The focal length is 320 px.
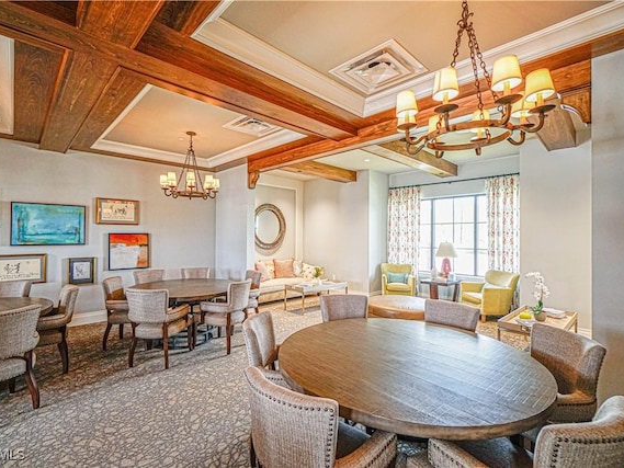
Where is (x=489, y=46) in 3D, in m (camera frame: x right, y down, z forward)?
(1.40, -1.49, 2.57)

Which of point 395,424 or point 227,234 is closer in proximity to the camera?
point 395,424

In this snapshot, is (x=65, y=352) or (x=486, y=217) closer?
(x=65, y=352)

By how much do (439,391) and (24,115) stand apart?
4.78 meters

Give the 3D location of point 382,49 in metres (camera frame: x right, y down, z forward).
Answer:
(0.56, -1.50, 2.60)

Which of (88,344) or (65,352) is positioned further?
(88,344)

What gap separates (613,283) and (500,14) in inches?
80.3

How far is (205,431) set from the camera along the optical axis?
235 cm

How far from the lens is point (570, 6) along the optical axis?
84.2 inches

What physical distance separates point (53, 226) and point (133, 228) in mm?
1124

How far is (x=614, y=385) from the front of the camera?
7.72 feet

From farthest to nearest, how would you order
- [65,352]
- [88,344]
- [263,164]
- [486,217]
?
[486,217] → [263,164] → [88,344] → [65,352]

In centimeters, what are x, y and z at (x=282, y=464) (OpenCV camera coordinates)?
(-12, 95, 131)

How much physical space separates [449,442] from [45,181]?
5.90 m

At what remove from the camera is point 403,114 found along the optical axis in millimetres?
2214

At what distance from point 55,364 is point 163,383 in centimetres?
141

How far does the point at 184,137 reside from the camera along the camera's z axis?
4722mm

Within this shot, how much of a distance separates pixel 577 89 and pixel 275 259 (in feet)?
20.8

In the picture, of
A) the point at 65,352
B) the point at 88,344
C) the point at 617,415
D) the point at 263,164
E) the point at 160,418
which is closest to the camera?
the point at 617,415

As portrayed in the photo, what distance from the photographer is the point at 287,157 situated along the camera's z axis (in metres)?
5.03

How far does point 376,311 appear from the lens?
4467 millimetres

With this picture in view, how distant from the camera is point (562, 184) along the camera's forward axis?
16.0 ft

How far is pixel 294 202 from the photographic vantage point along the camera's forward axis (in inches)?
337
